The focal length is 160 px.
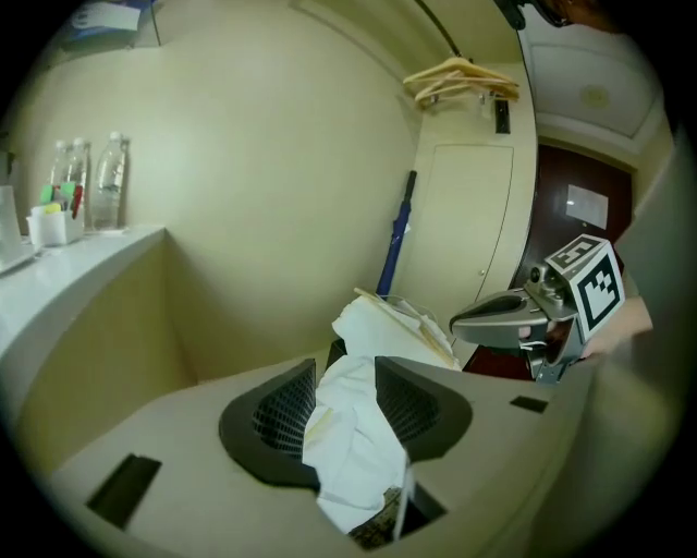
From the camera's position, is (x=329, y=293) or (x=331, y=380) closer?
(x=331, y=380)

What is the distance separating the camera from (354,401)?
0.37 meters

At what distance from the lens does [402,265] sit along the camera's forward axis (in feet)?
2.75

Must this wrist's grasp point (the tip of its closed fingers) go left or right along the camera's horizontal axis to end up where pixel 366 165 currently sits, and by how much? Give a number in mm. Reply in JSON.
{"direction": "right", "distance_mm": 66}

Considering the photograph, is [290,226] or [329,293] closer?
[290,226]

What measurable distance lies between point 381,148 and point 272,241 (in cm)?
57.3

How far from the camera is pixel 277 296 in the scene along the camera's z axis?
1.775 feet

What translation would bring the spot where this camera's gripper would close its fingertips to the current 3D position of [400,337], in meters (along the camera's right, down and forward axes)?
(0.160, 0.141, 0.380)

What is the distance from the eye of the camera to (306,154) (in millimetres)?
421

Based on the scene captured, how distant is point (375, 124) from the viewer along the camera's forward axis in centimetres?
51.0

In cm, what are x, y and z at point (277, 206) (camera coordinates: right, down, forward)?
(-20.3, -20.1, 43.5)

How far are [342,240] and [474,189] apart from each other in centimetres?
61.1

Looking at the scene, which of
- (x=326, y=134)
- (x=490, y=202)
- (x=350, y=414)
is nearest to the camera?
(x=350, y=414)

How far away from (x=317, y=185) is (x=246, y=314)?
1.576ft

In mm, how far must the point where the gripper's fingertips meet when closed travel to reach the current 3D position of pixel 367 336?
443

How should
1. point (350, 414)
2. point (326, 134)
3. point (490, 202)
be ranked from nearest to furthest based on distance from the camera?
point (350, 414), point (326, 134), point (490, 202)

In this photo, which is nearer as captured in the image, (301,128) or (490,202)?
(301,128)

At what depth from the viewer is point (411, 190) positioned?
0.74 m

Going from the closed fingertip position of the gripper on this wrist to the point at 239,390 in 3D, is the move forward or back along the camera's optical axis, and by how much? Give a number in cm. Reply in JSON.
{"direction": "back", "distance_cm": 5.2}

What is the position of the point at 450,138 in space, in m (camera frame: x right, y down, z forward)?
(0.495, -0.659, 0.575)

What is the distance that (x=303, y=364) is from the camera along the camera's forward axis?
0.10m

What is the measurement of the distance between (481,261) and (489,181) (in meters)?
0.34

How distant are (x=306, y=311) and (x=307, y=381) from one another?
0.58 m

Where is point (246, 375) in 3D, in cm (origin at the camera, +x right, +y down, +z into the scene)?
(-5.5, 5.4, 7.3)

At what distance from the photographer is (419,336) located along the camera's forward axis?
0.49 meters

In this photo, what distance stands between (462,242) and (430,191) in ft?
0.95

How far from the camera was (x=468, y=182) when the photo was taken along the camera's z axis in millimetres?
562
